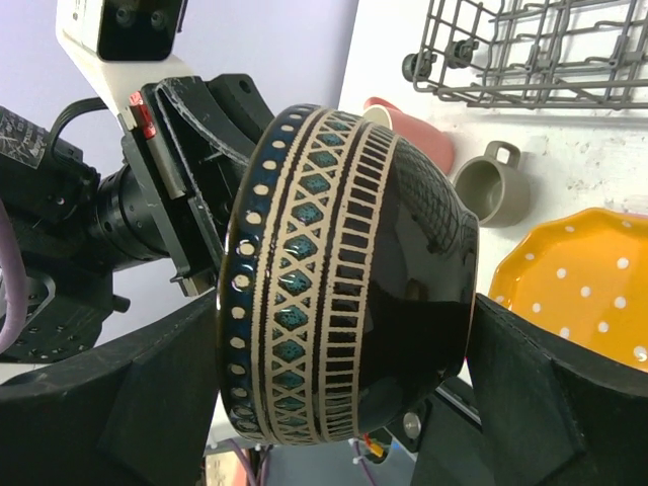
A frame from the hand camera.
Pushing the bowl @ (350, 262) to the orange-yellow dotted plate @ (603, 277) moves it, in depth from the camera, farther
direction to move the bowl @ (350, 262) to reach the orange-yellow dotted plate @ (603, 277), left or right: right
